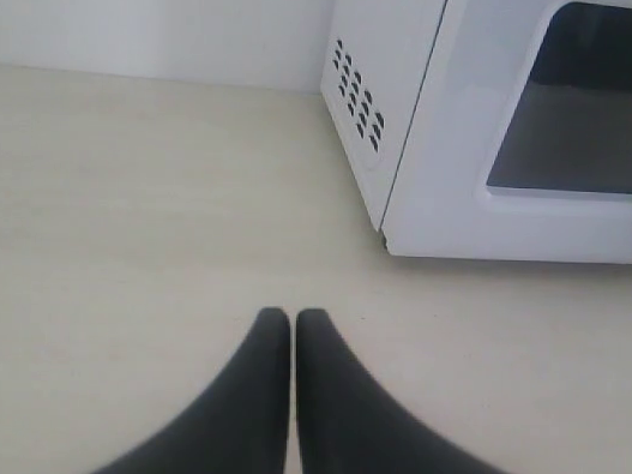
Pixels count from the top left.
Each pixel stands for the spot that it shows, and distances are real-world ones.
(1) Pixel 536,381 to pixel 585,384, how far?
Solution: Approximately 2.6 centimeters.
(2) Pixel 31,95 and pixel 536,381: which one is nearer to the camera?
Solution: Pixel 536,381 is nearer the lens.
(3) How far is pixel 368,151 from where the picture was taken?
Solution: Approximately 40.1 centimeters.
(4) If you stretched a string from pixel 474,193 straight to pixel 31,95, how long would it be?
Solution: Estimated: 37.4 centimeters.
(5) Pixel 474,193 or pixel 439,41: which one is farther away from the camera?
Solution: The farther one is pixel 474,193.
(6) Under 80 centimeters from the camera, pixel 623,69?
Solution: yes
